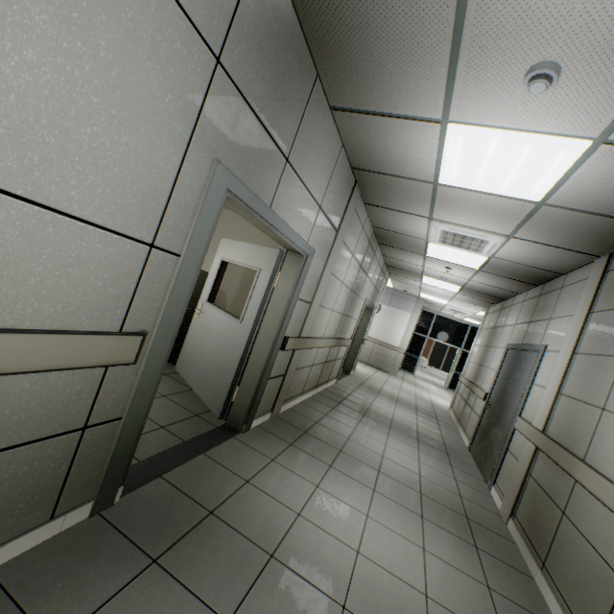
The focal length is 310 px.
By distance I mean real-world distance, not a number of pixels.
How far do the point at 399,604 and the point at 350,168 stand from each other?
398cm

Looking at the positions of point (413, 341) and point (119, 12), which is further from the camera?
point (413, 341)

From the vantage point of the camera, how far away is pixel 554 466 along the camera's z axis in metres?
3.06

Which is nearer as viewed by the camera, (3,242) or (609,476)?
(3,242)

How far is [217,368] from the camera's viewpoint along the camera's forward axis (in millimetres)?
3703

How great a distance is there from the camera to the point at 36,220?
111 centimetres

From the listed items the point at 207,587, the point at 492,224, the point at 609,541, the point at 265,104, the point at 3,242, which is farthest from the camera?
the point at 492,224

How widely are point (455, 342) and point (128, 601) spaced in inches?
611

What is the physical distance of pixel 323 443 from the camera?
3.88 metres

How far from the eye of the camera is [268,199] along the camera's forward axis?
2369 mm

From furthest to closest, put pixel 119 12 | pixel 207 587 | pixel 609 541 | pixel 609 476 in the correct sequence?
pixel 609 476
pixel 609 541
pixel 207 587
pixel 119 12

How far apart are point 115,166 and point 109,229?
267 millimetres

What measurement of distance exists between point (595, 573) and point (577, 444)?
1035mm

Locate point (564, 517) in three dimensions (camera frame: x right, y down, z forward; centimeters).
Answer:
(223, 182, 266)

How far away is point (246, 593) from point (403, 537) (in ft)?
5.09

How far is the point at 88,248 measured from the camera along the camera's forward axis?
131cm

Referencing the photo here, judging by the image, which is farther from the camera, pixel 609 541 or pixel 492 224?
pixel 492 224

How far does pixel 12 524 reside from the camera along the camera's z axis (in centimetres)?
141

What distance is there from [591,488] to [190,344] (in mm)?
4398

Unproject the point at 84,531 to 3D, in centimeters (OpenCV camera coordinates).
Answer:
(-122, 124, 169)

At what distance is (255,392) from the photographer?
3.38m

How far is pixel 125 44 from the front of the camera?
46.3 inches

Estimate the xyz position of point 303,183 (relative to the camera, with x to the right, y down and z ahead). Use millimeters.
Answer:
(-31, -1121, 2791)
